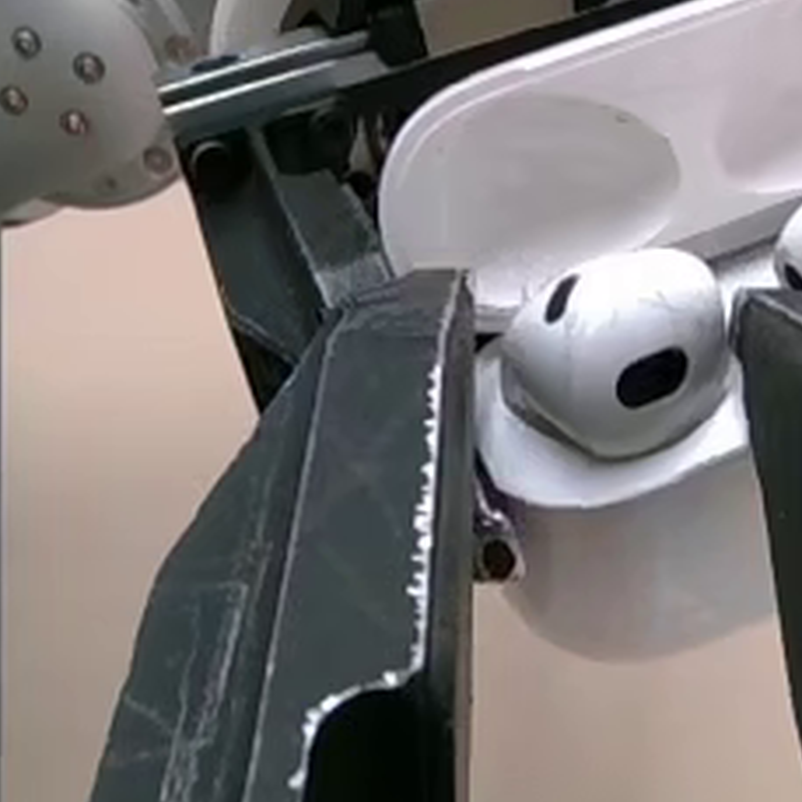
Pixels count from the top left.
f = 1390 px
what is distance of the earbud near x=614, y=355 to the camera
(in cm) It's 10.7 cm away.
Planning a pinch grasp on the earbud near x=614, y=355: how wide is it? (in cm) Something like 1.8 cm.
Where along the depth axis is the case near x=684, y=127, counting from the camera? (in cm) About 11.9 cm from the camera.
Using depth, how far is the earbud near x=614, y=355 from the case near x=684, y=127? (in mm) About 23 mm apart.
